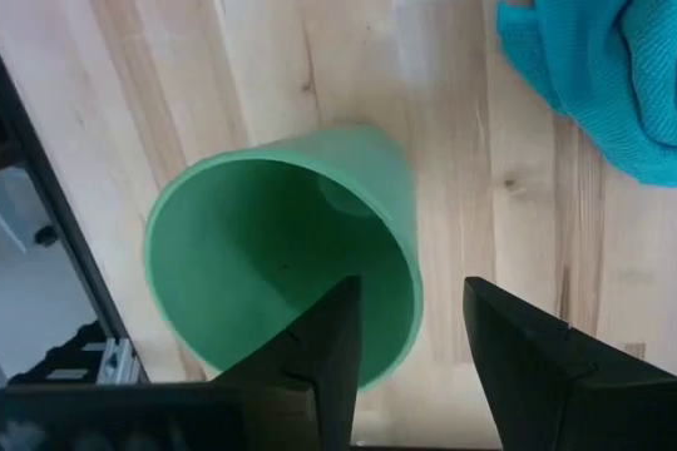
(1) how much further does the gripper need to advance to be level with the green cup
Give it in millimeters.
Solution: 88 mm
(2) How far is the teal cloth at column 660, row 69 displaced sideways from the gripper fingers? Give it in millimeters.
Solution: right by 86 mm
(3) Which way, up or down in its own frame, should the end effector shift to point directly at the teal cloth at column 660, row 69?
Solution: up
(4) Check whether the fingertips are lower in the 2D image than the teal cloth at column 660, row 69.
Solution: yes
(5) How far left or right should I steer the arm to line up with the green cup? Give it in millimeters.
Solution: left by 58 mm
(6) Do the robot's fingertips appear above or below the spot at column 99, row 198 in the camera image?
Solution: below
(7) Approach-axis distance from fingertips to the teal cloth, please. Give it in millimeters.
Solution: 55 mm
